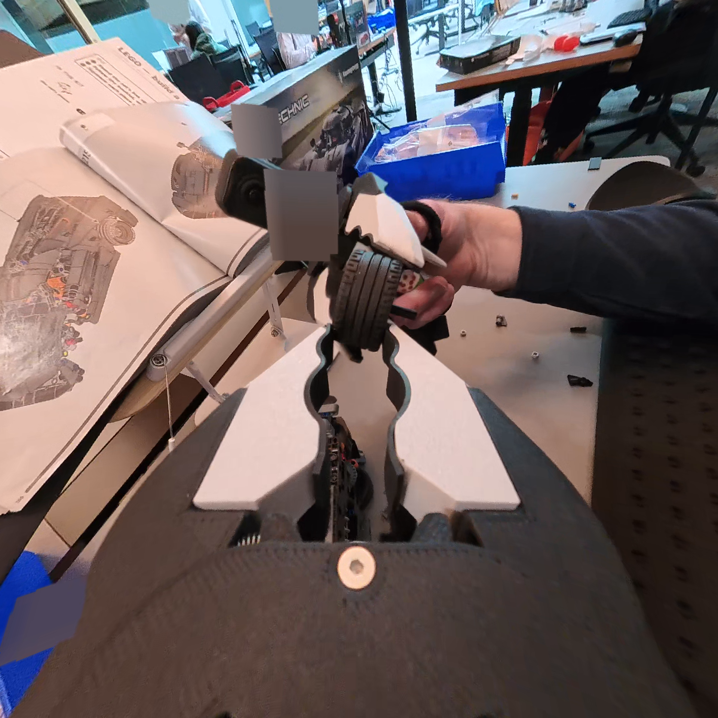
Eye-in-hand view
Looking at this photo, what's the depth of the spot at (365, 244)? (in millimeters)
About 164 mm
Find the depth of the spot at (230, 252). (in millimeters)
About 303 mm
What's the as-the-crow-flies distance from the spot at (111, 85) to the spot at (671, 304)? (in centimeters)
About 62.2 cm
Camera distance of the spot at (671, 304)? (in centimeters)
About 28.3 cm
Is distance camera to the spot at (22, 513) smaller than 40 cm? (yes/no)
Yes
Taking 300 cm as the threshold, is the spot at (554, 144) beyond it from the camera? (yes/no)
No
